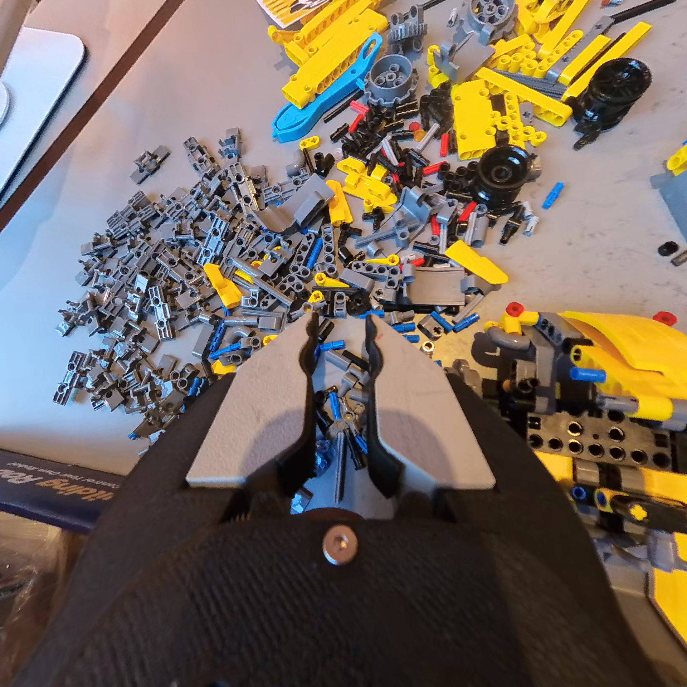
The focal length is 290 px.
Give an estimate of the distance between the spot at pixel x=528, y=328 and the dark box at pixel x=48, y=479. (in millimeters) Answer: around 281 mm
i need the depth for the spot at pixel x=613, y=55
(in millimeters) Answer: around 188 mm
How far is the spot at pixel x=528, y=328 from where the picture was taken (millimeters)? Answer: around 150 mm
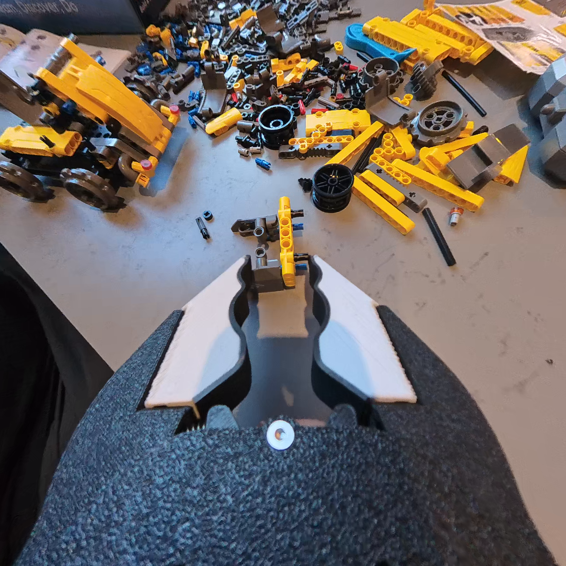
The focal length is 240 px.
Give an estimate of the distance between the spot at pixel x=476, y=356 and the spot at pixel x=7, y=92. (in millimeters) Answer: around 399 mm
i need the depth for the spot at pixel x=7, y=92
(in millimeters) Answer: around 194 mm
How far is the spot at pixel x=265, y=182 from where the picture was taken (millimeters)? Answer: around 208 mm
